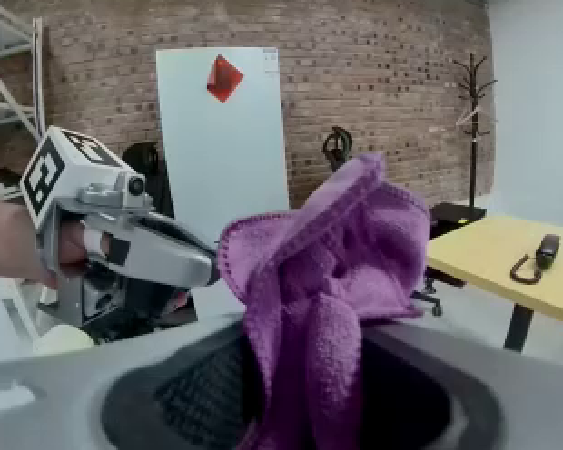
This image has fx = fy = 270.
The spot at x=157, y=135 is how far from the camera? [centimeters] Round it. Roughly 153 centimeters from the viewpoint.
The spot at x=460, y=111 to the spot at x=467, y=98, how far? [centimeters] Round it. approx 17 centimeters
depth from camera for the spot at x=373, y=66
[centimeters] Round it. Looks like 177 centimeters.
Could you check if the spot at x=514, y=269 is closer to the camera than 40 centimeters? no
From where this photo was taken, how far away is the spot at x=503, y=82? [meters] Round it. Around 2.06 meters.
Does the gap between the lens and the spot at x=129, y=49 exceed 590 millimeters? yes
